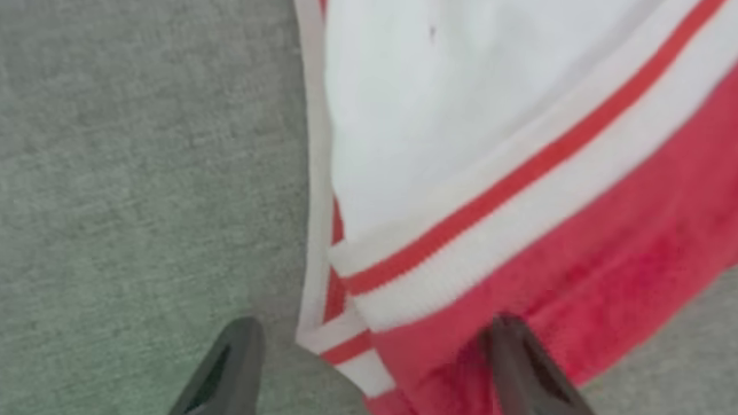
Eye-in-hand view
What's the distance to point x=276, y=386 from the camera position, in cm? 9.9 cm.
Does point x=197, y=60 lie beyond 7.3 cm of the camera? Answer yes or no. Yes
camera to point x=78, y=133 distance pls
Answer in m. 0.099 m.
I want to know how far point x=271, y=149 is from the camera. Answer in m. Around 0.101 m.
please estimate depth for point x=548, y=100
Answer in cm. Approximately 9.9 cm.
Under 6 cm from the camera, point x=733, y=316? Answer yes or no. No
